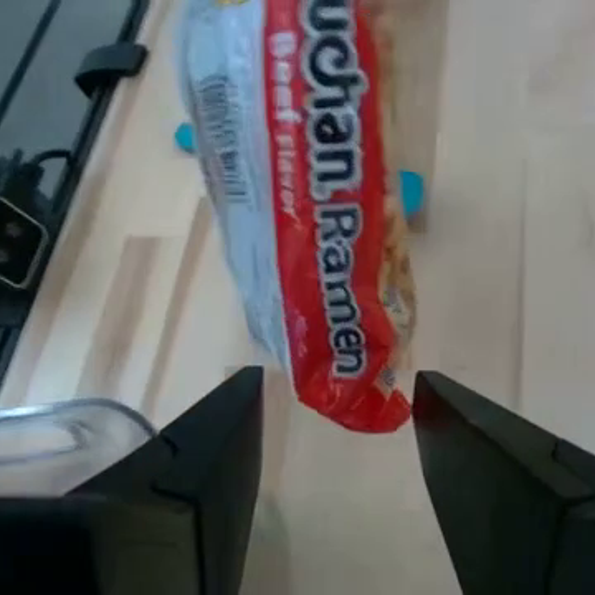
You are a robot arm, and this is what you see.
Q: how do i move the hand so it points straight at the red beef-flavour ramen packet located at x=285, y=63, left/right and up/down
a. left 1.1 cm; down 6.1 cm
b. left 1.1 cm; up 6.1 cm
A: b
